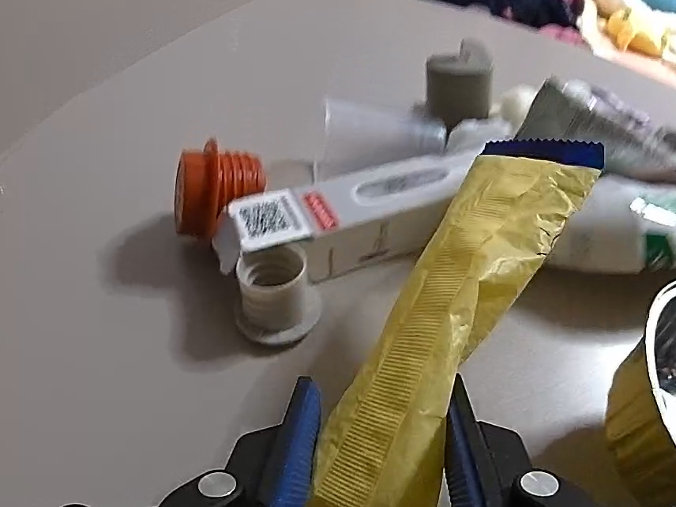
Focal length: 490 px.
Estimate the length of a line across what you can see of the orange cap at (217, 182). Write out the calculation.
Actual span ≈ 3.7 cm
Edge pixels: (196, 240), (230, 150)
Span in pixels = √((230 − 196)² + (240 − 150)²) = 96 px
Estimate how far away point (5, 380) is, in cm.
14.4
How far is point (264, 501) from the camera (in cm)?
7.2
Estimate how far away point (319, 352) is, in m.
0.171
